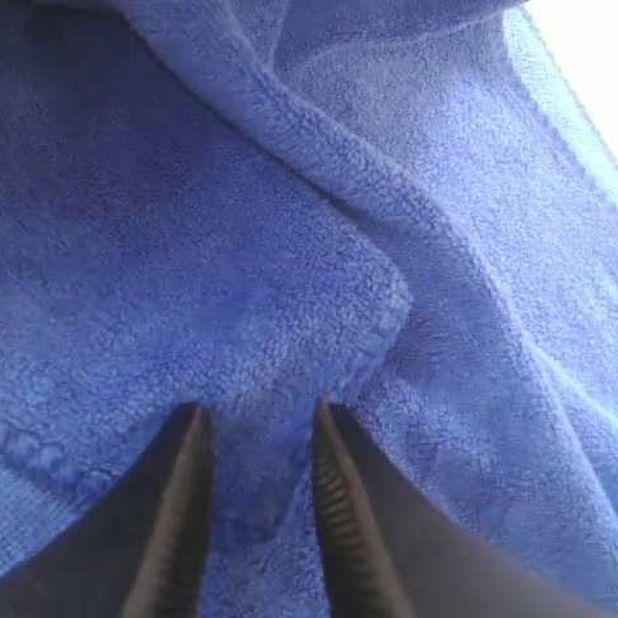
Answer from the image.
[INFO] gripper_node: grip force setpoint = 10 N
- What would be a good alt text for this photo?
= Two dark gripper fingers reach toward rumpled blue fabric with soft folds.
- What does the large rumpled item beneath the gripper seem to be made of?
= It seems to be made of a soft, fuzzy fabric like terry cloth.
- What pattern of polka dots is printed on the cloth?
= No polka dots; it's plain.
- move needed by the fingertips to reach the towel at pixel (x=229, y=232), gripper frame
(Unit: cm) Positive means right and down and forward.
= (-0.7, -2.8, 5.0)
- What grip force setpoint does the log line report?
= The log line reports a grip force setpoint of 10 N.
